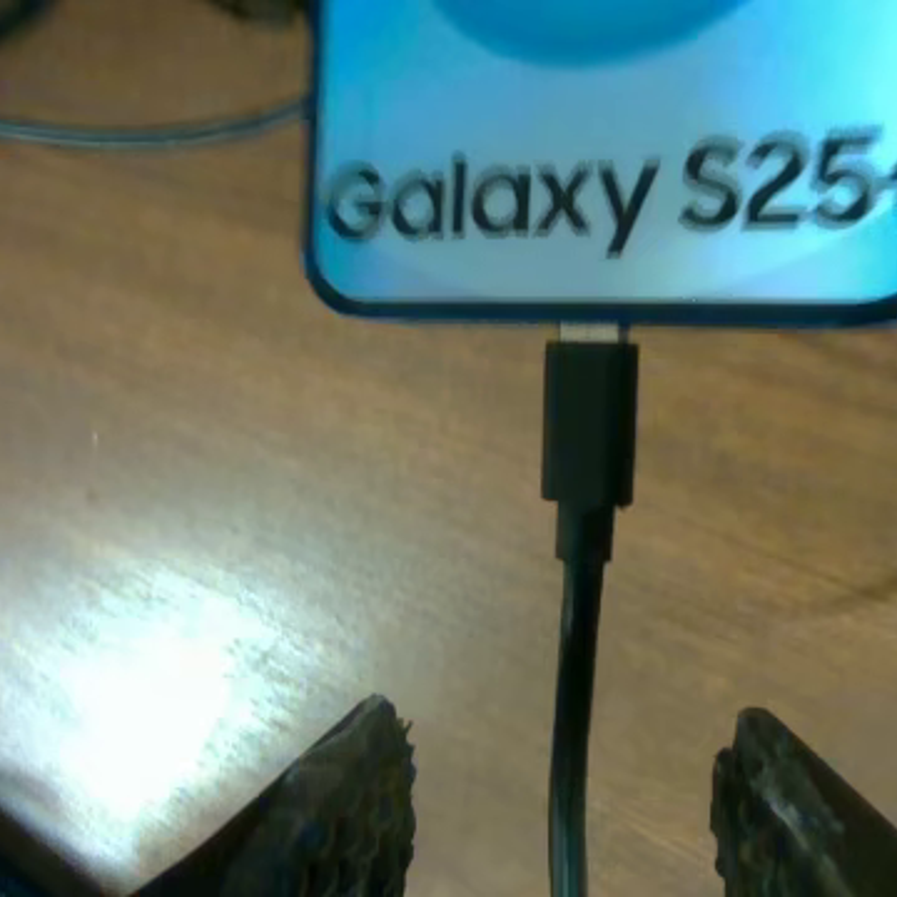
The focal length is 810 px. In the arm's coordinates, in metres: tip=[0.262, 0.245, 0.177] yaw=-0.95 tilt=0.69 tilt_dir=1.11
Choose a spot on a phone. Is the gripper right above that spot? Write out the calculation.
Phone: at (596, 160)
Spot straight below the gripper: (777, 641)
Offset right in the image ≈ 0.010 m (measured parallel to the ground, though from here the point appears left of the landing spot)
Offset up in the image ≈ 0.063 m
Image right, in the arm's axes = (cos(yaw), sin(yaw)) = (cos(-0.95), sin(-0.95)) = (0.582, -0.813)
Image up, in the arm's axes = (-sin(yaw), cos(yaw)) = (0.813, 0.582)
Move = offset right × image right + offset up × image up = 0.010 × (0.582, -0.813) + 0.063 × (0.813, 0.582) = (0.057, 0.029) m
Target = tip + move = (0.262, 0.245) + (0.057, 0.029) = (0.319, 0.274) m
Distance to move = √(0.057² + 0.029²) = 0.064 m
Lined up (within 0.02 m)? 0.064 ≥ 0.02, so no
